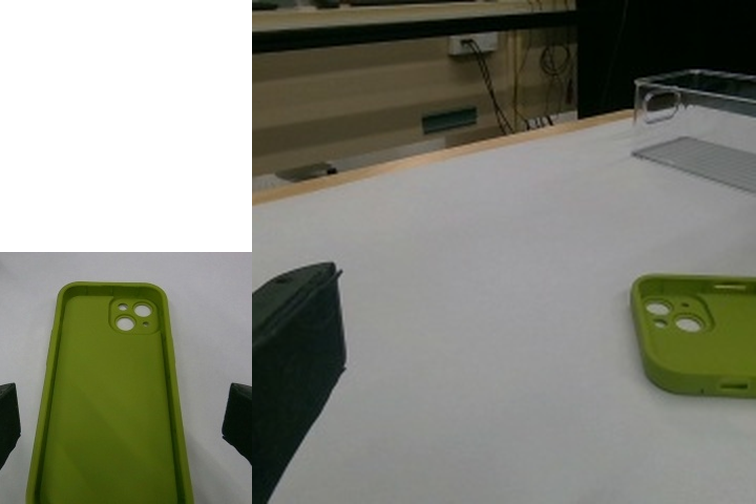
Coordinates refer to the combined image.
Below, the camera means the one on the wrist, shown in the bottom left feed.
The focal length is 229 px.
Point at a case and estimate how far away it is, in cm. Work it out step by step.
Position in the image: (109, 409)
Edges: (43, 392), (178, 392)
Size in pixels = 178 - 43 = 135 px
Actual size: about 7.6 cm
Distance from the camera = focal length * actual size / size in pixels = 229 * 7.6 / 135 = 12.9 cm
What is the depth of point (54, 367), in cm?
14.0
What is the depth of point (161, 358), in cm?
14.6
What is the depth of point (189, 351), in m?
0.151
